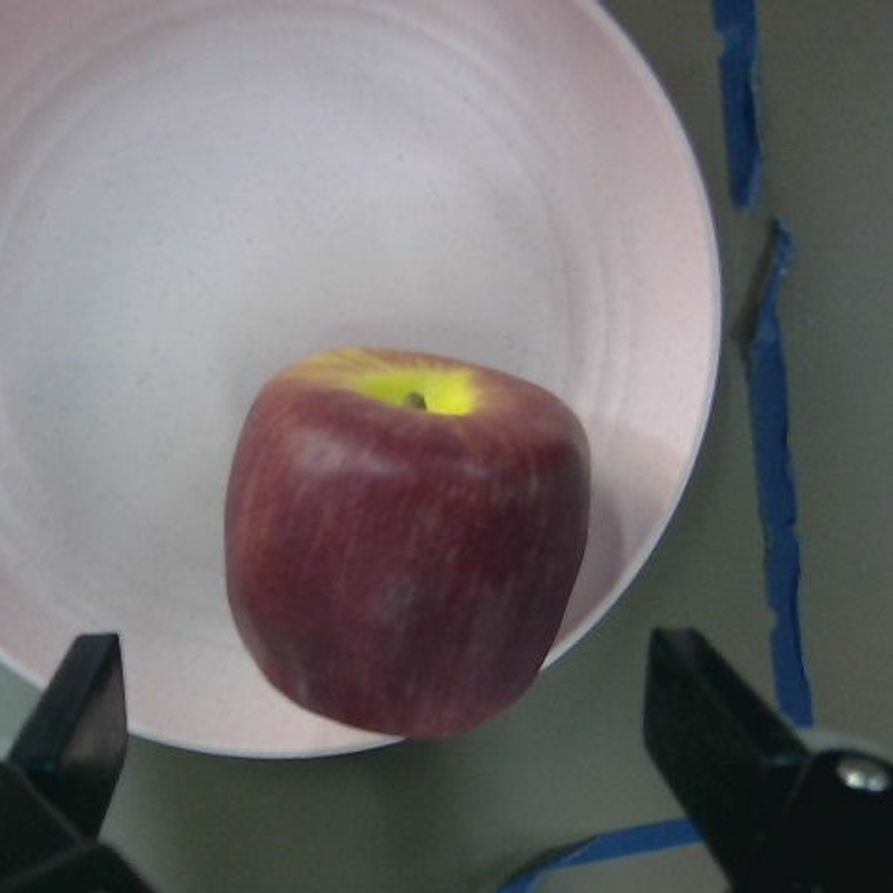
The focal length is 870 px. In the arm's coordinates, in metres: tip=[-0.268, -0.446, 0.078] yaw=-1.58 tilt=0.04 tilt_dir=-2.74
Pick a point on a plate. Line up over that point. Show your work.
Plate: pixel (116, 209)
Where the gripper would land: (383, 654)
Error right in the picture ~ -0.059 m
Error up in the picture ~ 0.080 m
Picture right, in the arm's axes = (cos(yaw), sin(yaw)) = (cos(-1.58), sin(-1.58)) = (-0.009, -1.000)
Picture up, in the arm's axes = (-sin(yaw), cos(yaw)) = (1.000, -0.009)
Move = error right * picture right + error up * picture up = -0.059 * (-0.009, -1.000) + 0.080 * (1.000, -0.009) = (0.081, 0.058) m
New position = tip + move = (-0.268, -0.446) + (0.081, 0.058) = (-0.187, -0.388) m
Length of the move = sqrt(0.081**2 + 0.058**2) = 0.100 m
Lined up already (within 0.02 m)? 0.100 >= 0.02, so no
